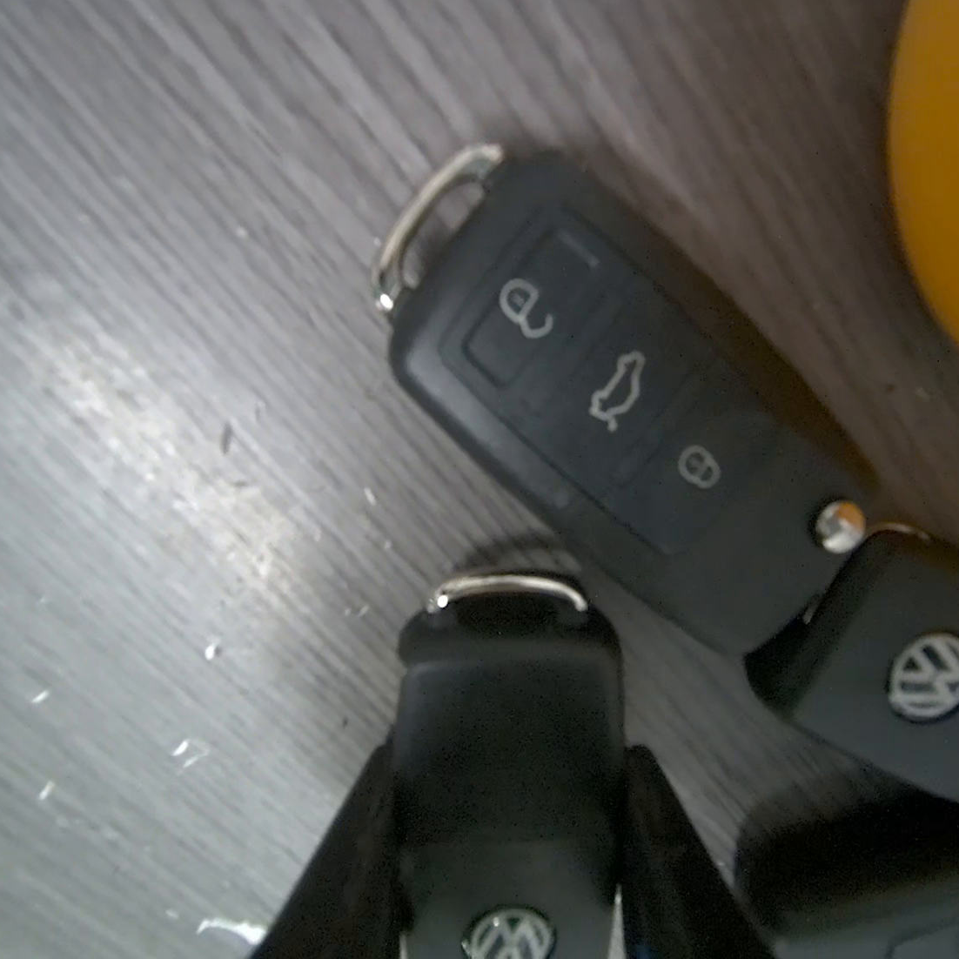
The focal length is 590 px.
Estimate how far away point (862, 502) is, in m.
0.073
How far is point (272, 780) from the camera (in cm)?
9.4
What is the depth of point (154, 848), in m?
0.096
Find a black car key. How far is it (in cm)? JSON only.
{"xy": [573, 352], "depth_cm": 6.6}
